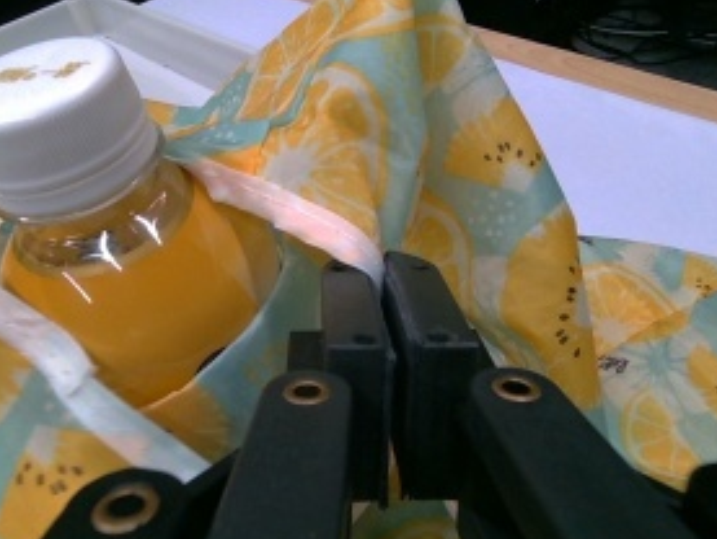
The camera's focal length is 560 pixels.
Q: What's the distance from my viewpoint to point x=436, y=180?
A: 16.9 centimetres.
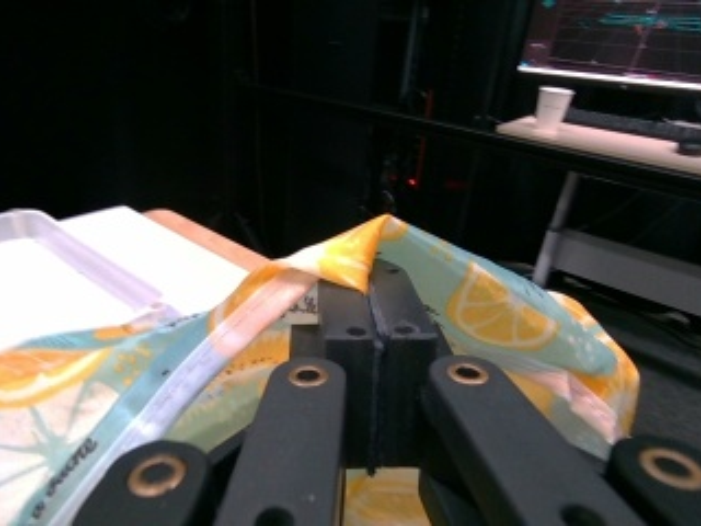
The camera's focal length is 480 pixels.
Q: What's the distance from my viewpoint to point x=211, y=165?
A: 162.2 centimetres.
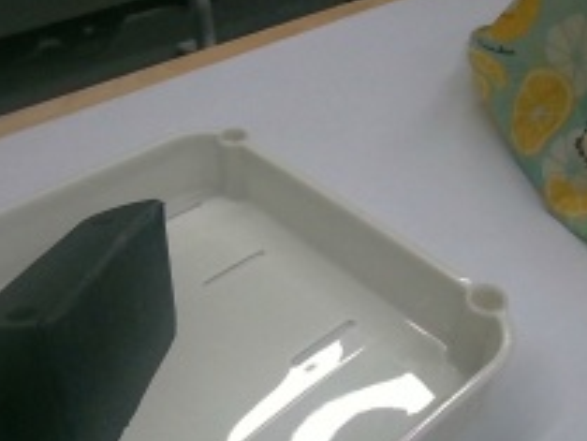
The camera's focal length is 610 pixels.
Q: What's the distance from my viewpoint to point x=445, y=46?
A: 50.3 centimetres.
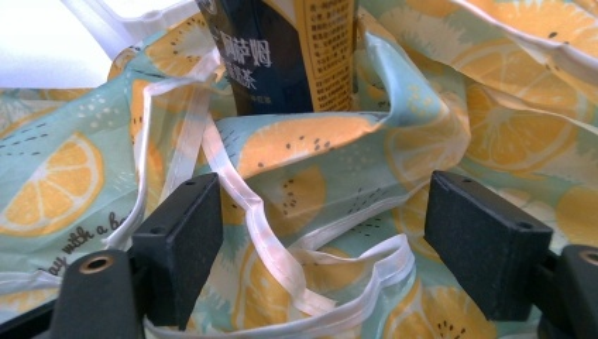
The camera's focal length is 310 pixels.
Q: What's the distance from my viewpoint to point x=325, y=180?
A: 10.7 centimetres.
